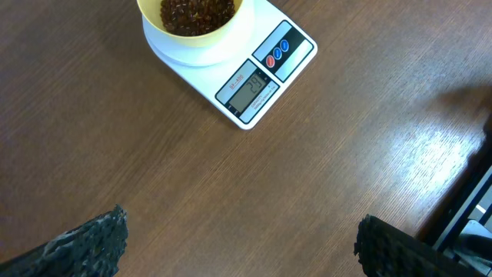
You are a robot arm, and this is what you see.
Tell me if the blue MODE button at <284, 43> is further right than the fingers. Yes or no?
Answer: yes
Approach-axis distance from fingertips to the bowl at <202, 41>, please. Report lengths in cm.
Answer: 22.6 cm
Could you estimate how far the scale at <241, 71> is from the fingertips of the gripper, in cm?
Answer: 25.4 cm
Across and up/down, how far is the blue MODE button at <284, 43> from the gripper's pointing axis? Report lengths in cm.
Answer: 5.1 cm to the right; 4.1 cm up
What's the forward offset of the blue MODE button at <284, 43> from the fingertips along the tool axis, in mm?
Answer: 278 mm
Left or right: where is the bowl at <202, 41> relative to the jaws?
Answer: left
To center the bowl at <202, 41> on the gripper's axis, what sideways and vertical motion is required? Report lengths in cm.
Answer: 4.8 cm to the left; 4.7 cm up
